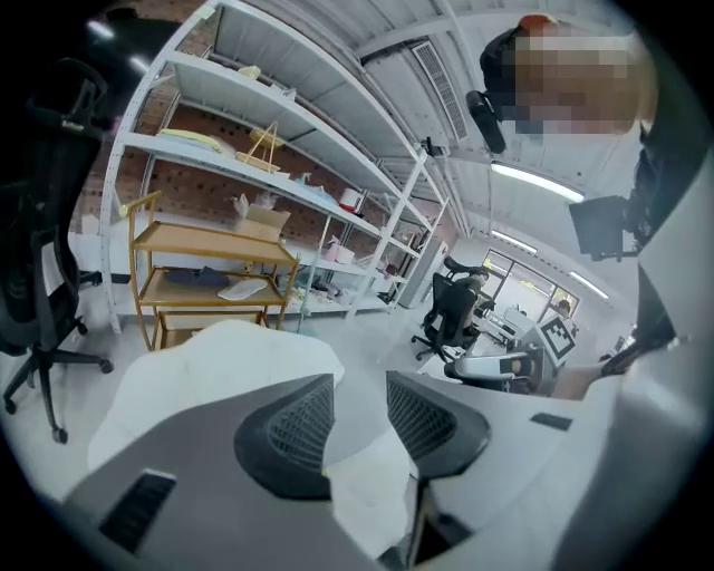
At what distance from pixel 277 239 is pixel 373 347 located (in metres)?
1.27

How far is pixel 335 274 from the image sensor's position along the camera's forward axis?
2.23m

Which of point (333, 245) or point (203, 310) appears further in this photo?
point (333, 245)

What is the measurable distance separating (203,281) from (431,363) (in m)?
1.25

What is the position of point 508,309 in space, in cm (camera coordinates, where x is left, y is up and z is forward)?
(-269.6, -41.1, 243.8)

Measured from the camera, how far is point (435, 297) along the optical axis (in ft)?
5.43

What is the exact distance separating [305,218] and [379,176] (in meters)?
0.85

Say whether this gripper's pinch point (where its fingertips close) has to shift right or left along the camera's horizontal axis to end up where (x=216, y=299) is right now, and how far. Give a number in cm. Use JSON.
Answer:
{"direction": "left", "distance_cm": 59.7}

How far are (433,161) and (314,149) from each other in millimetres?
1415

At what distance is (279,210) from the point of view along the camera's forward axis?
139.9 centimetres

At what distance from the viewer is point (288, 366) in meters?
0.41

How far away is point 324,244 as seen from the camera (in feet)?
6.19

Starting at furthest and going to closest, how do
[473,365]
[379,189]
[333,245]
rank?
1. [379,189]
2. [333,245]
3. [473,365]

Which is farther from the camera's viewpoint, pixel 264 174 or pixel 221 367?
pixel 264 174

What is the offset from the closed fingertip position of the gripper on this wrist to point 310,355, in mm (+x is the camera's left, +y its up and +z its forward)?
(146, -142, 338)

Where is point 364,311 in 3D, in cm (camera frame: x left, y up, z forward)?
(-6.9, -34.1, 227.2)

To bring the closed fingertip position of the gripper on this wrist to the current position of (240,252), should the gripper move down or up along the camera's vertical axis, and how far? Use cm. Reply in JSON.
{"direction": "up", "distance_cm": 18.5}

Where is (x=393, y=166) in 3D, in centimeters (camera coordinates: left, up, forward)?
(-40.5, 143.4, 172.6)

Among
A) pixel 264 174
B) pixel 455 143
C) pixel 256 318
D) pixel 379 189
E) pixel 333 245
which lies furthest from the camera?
pixel 455 143

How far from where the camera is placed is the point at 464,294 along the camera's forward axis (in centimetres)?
127.7

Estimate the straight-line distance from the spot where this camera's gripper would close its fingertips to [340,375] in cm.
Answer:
43.6

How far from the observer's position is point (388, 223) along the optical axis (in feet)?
5.15

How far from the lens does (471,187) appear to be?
8.931ft

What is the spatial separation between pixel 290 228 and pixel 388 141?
125.6cm

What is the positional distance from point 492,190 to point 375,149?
8.118 ft

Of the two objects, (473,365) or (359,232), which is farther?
(359,232)

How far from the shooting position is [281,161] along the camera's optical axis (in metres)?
1.15
